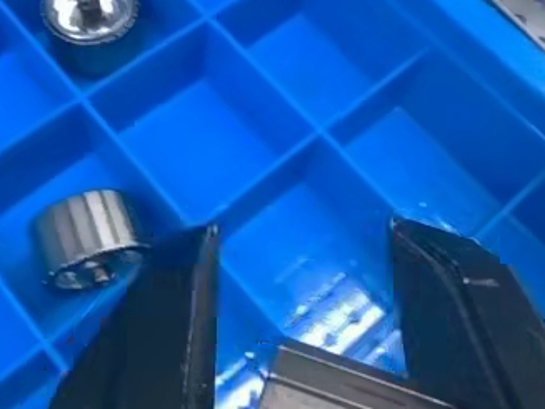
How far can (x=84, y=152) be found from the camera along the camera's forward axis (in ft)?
0.749

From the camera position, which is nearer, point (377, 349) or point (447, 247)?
point (447, 247)

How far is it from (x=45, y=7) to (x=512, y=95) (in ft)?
0.532

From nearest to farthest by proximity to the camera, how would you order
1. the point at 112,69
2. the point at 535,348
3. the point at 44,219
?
the point at 535,348 → the point at 44,219 → the point at 112,69

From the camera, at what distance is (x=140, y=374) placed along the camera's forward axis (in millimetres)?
67

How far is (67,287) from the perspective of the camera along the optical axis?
0.672 ft

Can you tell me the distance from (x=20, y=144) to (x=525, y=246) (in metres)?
0.175

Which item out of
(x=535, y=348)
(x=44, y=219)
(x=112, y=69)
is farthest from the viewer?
(x=112, y=69)

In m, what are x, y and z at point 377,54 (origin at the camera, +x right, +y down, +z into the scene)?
(0.040, -0.056, 0.247)

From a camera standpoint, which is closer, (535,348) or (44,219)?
(535,348)

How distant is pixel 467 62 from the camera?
0.708 feet

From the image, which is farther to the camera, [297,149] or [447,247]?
[297,149]

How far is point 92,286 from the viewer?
0.695 ft

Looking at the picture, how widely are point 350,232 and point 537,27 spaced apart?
15.0 cm

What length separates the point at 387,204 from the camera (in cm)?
20.7

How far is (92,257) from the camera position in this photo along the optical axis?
193 millimetres

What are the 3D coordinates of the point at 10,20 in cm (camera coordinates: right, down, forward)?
(-8.8, -6.2, 21.6)

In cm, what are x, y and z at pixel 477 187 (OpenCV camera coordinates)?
(7.5, -0.6, 24.5)

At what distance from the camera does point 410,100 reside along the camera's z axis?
24.8 centimetres

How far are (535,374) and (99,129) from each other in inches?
6.70

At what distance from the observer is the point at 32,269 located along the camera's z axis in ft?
0.706

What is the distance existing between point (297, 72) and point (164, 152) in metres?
0.062

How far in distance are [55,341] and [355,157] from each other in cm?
12.4
